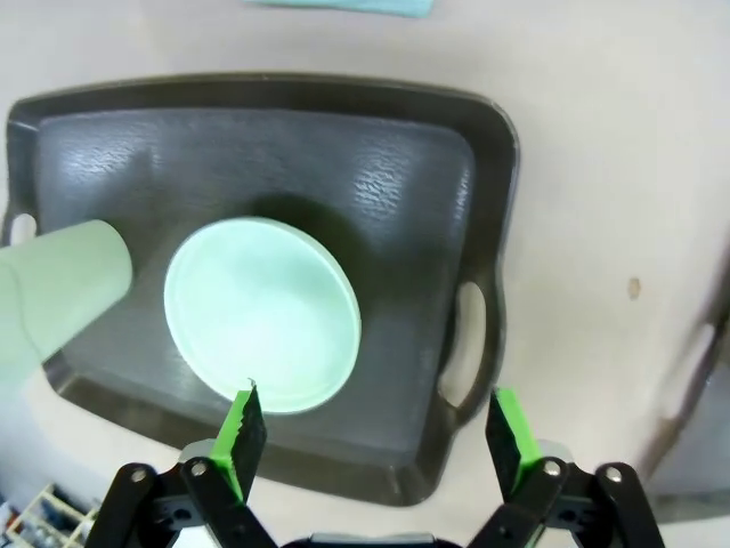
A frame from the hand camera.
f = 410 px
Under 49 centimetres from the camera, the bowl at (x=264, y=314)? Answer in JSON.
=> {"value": true}
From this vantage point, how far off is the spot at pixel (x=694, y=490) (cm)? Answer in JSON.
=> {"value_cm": 27.2}
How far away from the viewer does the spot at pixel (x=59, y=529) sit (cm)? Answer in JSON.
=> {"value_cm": 210.7}
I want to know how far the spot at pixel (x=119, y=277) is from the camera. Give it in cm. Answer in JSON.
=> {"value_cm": 26.7}
